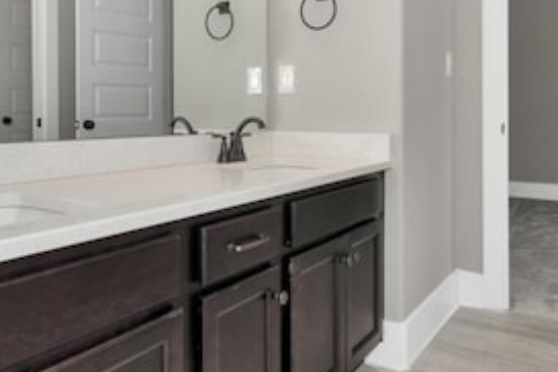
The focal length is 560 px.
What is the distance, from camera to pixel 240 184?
1.46 m

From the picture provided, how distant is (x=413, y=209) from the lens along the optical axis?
2.44m

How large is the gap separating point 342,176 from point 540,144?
555cm

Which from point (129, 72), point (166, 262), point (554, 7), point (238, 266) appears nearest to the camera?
point (166, 262)

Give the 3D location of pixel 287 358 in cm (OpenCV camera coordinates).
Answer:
(2, 48, 162)

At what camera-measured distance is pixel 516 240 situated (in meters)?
4.57

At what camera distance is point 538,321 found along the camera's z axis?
2.84m

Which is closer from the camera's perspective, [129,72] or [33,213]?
[33,213]

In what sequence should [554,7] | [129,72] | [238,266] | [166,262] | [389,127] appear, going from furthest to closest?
[554,7] > [389,127] > [129,72] > [238,266] > [166,262]

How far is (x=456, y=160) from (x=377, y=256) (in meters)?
1.08

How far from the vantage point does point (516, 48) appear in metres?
6.61

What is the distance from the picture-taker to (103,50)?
1.72m

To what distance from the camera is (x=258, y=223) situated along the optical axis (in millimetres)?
1435

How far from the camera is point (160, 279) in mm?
1122

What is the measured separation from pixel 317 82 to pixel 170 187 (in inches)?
46.7

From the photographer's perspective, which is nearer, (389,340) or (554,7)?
(389,340)

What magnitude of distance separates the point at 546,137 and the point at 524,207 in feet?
3.46

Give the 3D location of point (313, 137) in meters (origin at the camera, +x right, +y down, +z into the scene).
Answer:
(0.14, -0.22, 2.44)

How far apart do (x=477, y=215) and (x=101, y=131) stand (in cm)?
208

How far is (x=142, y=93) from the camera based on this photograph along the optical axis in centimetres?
188

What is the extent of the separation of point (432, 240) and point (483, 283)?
54cm

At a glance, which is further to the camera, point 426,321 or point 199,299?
point 426,321

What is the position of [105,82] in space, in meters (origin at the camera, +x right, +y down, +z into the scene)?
(-0.56, -0.34, 1.74)
